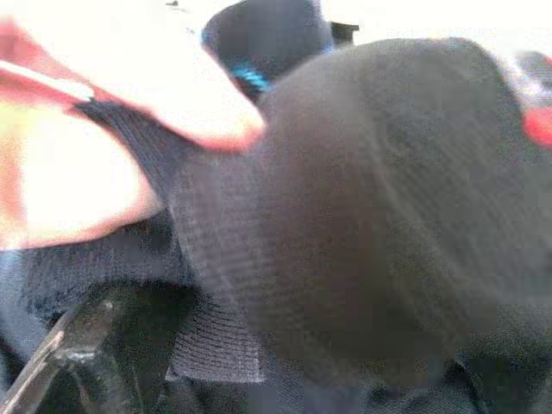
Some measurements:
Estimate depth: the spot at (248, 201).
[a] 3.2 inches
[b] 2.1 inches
b
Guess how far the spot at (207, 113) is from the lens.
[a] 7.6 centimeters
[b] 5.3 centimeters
b
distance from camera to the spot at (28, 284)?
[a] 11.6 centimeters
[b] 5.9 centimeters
b
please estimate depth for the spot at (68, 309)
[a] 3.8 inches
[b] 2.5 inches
b
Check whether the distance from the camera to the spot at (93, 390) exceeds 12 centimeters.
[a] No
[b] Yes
a
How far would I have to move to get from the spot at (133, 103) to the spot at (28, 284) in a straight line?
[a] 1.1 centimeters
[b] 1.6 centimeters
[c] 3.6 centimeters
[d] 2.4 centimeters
c
